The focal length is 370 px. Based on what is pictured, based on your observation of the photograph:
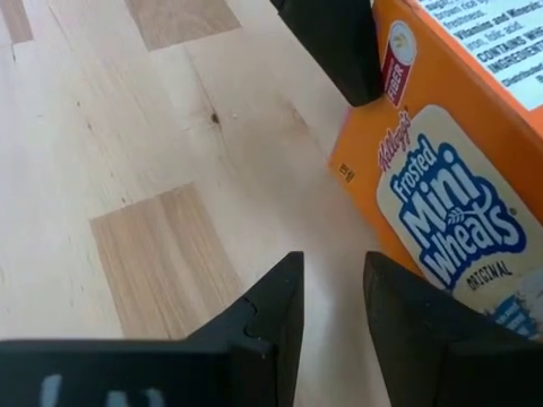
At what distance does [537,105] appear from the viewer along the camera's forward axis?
6.6 centimetres

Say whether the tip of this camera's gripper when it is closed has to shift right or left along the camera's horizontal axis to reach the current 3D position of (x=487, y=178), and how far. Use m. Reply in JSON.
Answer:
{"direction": "right", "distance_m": 0.028}

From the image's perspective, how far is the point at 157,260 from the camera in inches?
4.92

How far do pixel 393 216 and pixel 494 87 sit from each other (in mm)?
53

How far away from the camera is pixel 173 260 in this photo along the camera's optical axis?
0.411 ft

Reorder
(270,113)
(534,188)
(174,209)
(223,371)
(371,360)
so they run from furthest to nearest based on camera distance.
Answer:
1. (270,113)
2. (174,209)
3. (371,360)
4. (534,188)
5. (223,371)

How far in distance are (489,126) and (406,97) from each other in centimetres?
2.4

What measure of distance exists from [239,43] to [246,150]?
0.064 m

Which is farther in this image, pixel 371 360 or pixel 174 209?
pixel 174 209

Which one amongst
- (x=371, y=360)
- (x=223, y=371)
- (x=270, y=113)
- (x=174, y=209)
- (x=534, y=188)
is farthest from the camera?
(x=270, y=113)

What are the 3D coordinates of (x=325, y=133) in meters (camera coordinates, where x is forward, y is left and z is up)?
(0.153, -0.023, 0.029)

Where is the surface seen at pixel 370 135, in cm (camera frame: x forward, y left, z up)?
(11.0, -3.0, 2.1)

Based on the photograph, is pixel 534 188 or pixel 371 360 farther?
pixel 371 360

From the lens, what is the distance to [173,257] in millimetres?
126

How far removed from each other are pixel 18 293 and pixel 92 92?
0.278 feet

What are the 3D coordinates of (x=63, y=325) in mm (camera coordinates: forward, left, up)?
(115, 62, -37)

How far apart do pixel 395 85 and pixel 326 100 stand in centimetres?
7.3

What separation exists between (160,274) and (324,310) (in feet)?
0.180

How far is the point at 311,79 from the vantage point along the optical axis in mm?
168

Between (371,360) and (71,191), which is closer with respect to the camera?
(371,360)

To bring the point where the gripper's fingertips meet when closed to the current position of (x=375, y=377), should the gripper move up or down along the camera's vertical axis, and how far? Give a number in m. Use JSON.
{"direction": "down", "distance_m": 0.034}

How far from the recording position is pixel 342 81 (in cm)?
10.2

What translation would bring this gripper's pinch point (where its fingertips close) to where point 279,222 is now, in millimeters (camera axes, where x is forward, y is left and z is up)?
(25, 16, 12)

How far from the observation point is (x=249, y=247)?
0.421 feet

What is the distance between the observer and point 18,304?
117mm

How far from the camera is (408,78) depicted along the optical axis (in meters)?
0.087

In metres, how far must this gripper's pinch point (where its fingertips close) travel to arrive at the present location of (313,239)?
0.024
